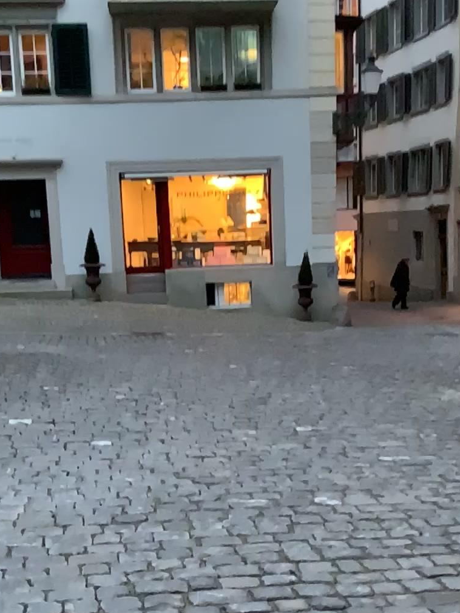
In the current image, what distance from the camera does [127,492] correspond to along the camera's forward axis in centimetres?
453

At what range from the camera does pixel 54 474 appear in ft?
16.0

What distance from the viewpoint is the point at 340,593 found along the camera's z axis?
3.31 metres

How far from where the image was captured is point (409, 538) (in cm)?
391

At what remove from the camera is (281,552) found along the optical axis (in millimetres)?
3729
